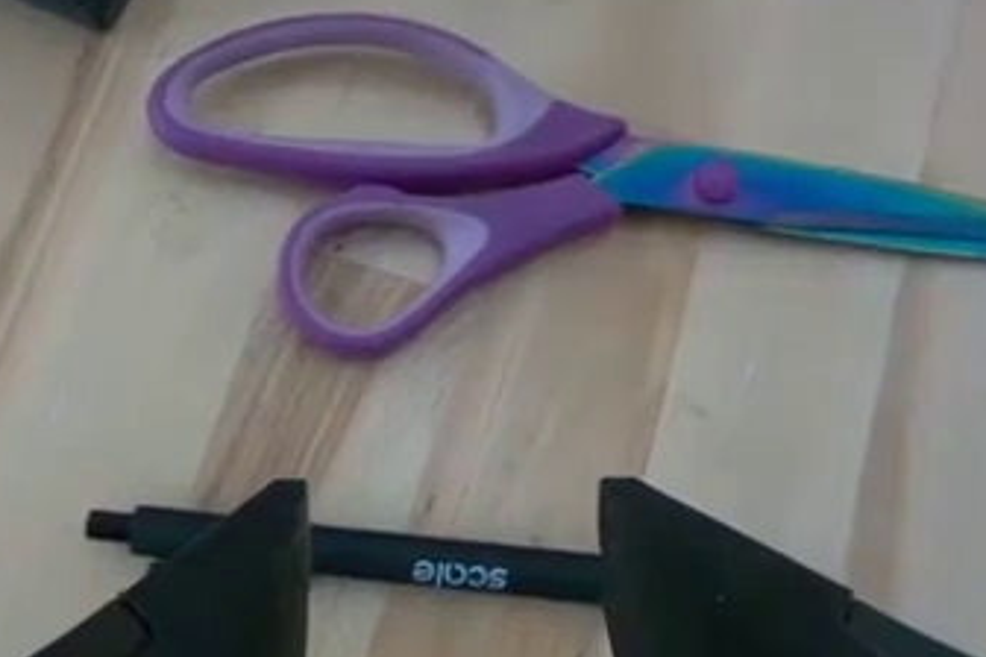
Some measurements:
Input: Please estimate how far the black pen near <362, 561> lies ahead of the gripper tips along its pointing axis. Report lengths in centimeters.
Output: 7.8 cm in the pointing direction.
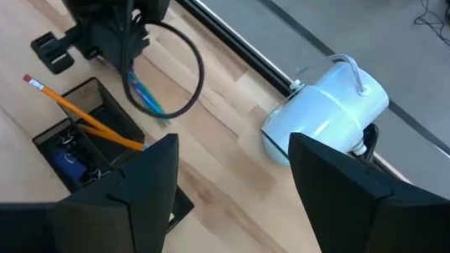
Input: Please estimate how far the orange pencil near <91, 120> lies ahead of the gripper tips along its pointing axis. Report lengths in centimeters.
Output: 22.5 cm in the pointing direction.
